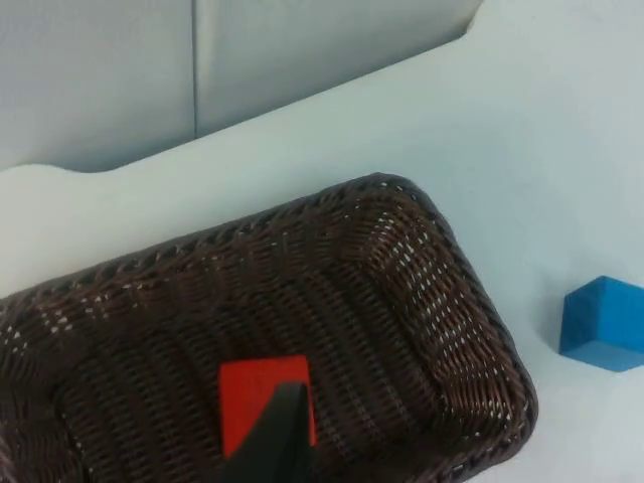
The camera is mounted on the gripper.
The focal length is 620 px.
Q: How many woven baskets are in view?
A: Just one
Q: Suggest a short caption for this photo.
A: Colored blocks and a woven basket
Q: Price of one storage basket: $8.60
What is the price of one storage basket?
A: One storage basket costs $8.60.
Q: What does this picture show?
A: A dark brown woven basket with a red block inside sits on a white surface, with a blue block to its right and a dark shape partly covering the red block.
Q: what depth is the red cube near 243,397 at
A: 337 mm.
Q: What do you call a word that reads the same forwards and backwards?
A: A palindrome
